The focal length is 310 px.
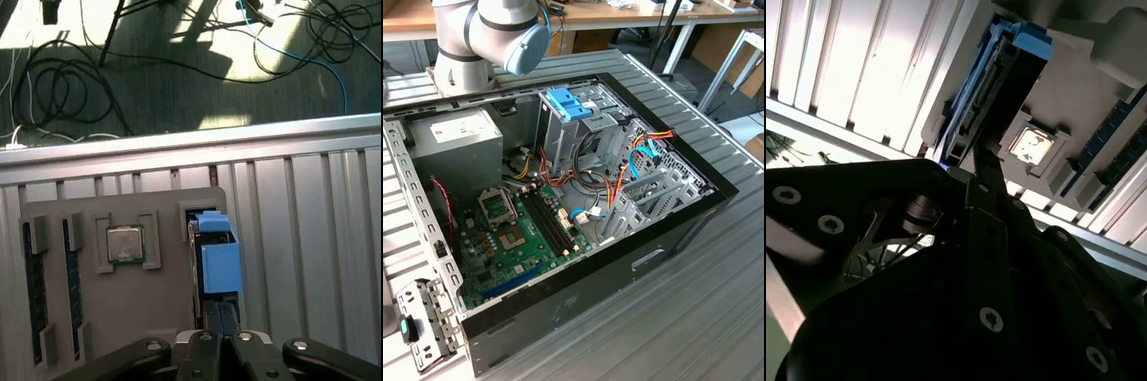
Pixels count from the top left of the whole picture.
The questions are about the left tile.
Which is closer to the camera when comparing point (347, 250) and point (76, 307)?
point (76, 307)

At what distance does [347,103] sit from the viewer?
1.163m

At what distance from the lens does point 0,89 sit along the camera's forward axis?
46.45 inches

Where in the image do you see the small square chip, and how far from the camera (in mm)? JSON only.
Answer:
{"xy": [124, 243], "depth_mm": 306}

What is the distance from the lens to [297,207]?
0.327 m

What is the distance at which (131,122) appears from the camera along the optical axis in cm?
116.7

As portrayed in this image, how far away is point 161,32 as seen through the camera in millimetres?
1169

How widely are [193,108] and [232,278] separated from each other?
41.75 inches

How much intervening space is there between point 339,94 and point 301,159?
1.004m

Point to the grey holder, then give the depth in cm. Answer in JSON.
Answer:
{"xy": [145, 310], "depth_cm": 31.8}

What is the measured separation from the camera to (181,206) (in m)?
0.290

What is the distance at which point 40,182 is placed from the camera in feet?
1.079

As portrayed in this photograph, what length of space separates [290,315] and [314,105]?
102.2 centimetres

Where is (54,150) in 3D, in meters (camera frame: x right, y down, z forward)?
(-0.140, -0.041, 0.327)

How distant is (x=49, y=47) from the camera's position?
1175 millimetres

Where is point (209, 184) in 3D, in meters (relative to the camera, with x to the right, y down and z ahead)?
(0.020, -0.006, 0.327)

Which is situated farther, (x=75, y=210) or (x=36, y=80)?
(x=36, y=80)

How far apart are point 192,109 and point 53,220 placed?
0.923 metres

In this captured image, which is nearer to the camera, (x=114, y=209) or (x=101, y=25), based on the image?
(x=114, y=209)

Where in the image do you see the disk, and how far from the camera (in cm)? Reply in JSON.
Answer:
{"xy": [220, 263], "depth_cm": 16.8}
